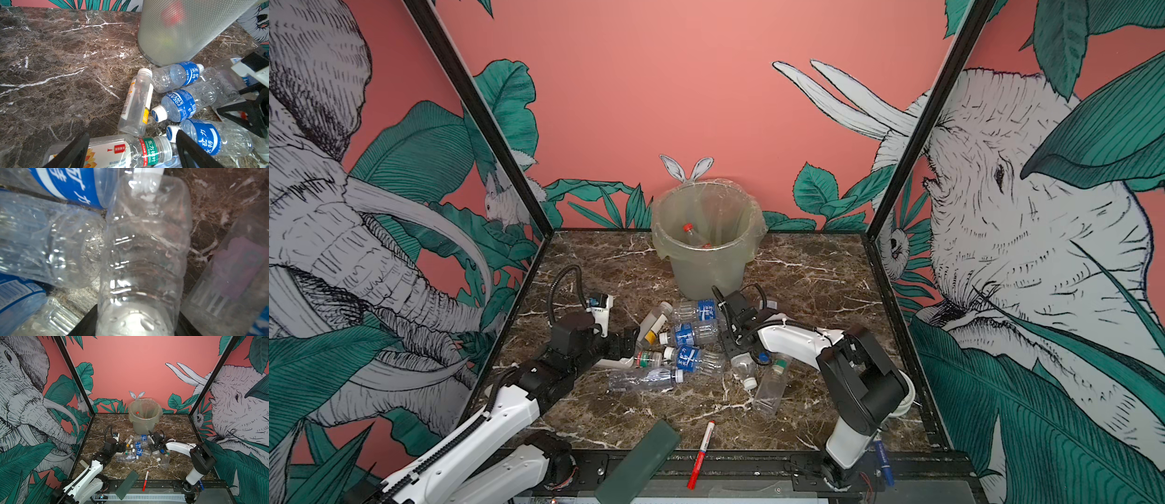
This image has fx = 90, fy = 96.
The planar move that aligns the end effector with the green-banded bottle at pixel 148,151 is 3.1 cm to the right and 9.0 cm down.
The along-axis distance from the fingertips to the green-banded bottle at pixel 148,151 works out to 3.4 cm.
